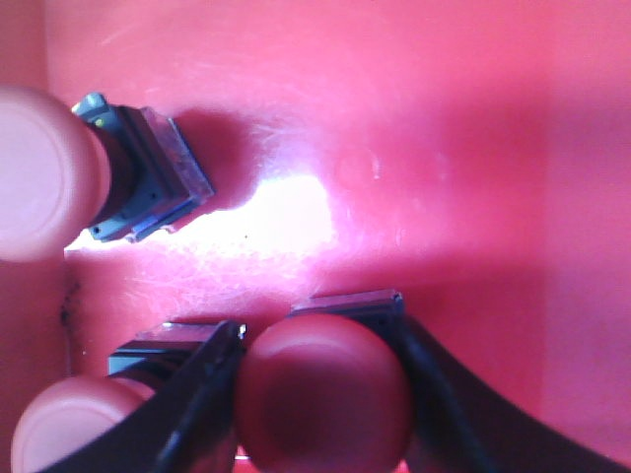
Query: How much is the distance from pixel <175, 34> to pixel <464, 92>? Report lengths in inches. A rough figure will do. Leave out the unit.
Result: 4
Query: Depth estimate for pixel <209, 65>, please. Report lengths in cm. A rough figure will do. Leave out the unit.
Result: 18
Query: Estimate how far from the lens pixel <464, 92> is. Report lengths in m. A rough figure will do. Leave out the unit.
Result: 0.17
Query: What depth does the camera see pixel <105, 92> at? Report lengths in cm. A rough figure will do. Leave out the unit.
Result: 18
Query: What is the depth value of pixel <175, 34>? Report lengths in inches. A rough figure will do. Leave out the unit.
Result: 7
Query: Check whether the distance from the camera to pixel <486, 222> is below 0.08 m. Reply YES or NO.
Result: NO
